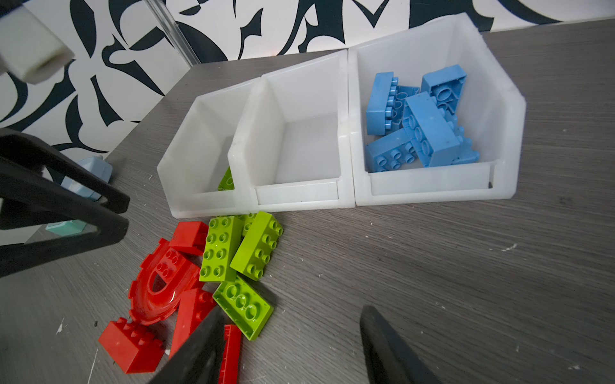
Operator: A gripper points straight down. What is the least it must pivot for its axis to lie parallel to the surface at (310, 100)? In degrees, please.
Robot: 1°
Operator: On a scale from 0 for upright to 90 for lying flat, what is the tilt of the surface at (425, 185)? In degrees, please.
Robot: 49°
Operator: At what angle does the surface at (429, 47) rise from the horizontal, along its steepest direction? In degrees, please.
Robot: 90°
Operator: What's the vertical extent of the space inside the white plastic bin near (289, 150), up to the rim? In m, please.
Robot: 0.077 m
